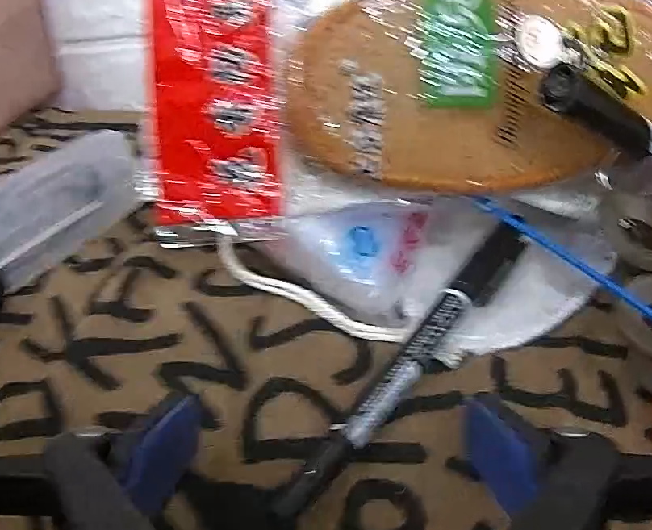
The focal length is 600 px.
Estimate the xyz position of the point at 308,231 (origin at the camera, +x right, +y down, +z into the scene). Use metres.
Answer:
(-0.005, -0.010, 0.181)

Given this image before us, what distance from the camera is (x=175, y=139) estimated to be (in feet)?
0.524

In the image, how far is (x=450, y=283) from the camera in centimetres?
19.2

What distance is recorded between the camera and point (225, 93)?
0.159m

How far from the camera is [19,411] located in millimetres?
173

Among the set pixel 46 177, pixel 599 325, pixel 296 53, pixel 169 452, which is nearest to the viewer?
pixel 169 452

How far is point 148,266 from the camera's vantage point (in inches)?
8.75

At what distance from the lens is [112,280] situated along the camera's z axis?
220 millimetres

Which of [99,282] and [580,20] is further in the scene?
[99,282]

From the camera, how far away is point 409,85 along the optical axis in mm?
164

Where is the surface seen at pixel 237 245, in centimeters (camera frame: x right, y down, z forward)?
(-3.2, -0.7, 21.8)

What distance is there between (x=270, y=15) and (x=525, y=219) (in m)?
0.108

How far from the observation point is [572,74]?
157mm

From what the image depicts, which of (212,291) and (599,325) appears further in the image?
(212,291)

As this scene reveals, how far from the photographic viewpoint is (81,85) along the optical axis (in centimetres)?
40.2

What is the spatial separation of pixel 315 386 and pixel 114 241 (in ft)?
0.376

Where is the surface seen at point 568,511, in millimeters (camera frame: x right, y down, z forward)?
(31, 32, 69)

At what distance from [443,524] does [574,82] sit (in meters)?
0.125

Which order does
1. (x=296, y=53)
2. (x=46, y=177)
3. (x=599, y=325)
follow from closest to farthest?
(x=296, y=53) < (x=599, y=325) < (x=46, y=177)

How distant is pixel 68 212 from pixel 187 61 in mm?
113

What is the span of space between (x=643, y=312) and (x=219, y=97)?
5.06 inches

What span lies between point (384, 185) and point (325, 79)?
0.119ft

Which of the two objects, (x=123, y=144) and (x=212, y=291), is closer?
(x=212, y=291)
